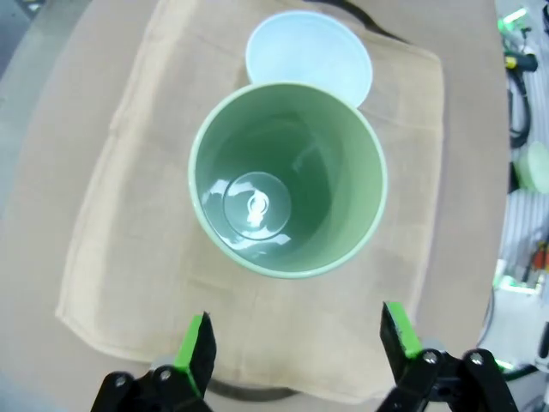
**Question:** What's the as-the-crow-flies distance from the spot at (x=177, y=71) to the spot at (x=406, y=213)?
1) 13.7 centimeters
2) 27.3 centimeters
3) 6.8 centimeters
4) 3.4 centimeters
**Answer:** 2

**Question:** For this image, determine the depth of the spot at (x=406, y=213).
1) 29.7 centimeters
2) 62.4 centimeters
3) 131.3 centimeters
4) 14.1 centimeters
**Answer:** 1

**Question:** What's the length of the vector from the spot at (x=260, y=112) to the spot at (x=364, y=251)?
1) 73.9 centimeters
2) 19.0 centimeters
3) 37.5 centimeters
4) 145.7 centimeters
**Answer:** 2

**Question:** Out of the spot at (x=233, y=88) and the spot at (x=260, y=112), which is closer in?
1) the spot at (x=260, y=112)
2) the spot at (x=233, y=88)
**Answer:** 1

**Question:** The spot at (x=233, y=88) to the spot at (x=401, y=273), how far?
1) 24.9 centimeters
2) 37.8 centimeters
3) 16.4 centimeters
**Answer:** 1

**Question:** am i right that the spot at (x=364, y=251) is further from camera than the spot at (x=119, y=389)
1) Yes
2) No
**Answer:** 1

**Question:** I want to know how far the spot at (x=177, y=71) is from the camera.
1) 15.6 centimeters
2) 28.4 centimeters
**Answer:** 2

